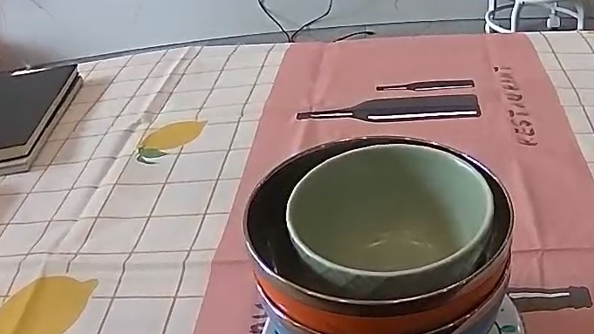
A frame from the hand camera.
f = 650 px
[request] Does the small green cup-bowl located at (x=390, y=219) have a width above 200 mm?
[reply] No.
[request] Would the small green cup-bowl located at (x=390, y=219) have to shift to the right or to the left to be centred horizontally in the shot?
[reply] left
